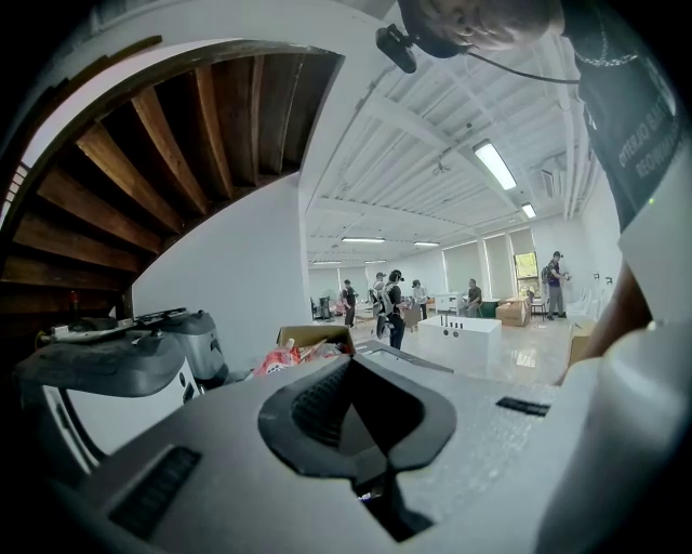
1. Depth reading at point <248, 265>, in feet? Roughly is fine.
5
2. Is it point <332, 268> or point <332, 161> that's closer to the camera?
point <332, 161>
3. What is the depth separation between point <227, 207> and point <398, 208>, the farther of the two, in feet? Roughly is fine.
6
